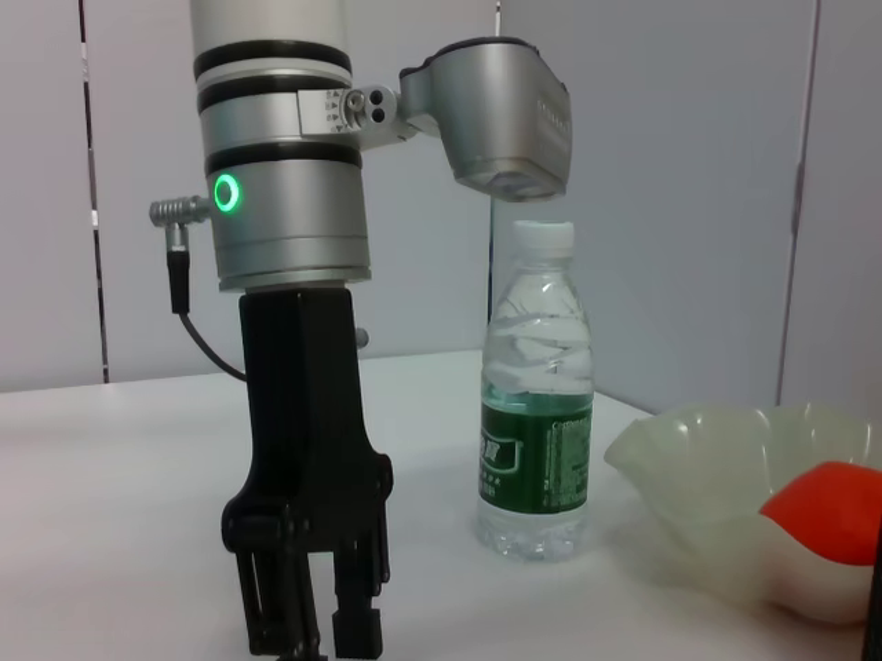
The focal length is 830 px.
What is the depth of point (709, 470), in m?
0.509
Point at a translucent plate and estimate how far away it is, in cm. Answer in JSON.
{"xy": [706, 464], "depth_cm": 51.0}
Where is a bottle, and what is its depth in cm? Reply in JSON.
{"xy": [538, 389], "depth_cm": 41.8}
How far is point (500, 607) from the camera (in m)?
0.399
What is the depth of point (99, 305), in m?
0.777
